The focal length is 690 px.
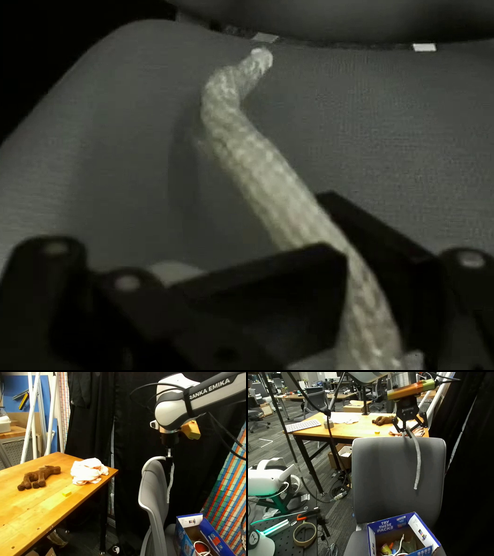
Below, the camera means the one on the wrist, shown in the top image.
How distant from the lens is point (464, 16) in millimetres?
687

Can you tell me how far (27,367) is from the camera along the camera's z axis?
0.306 feet

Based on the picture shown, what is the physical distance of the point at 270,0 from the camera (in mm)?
688

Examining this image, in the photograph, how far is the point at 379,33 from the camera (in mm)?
702

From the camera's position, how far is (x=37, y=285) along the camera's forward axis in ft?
0.373
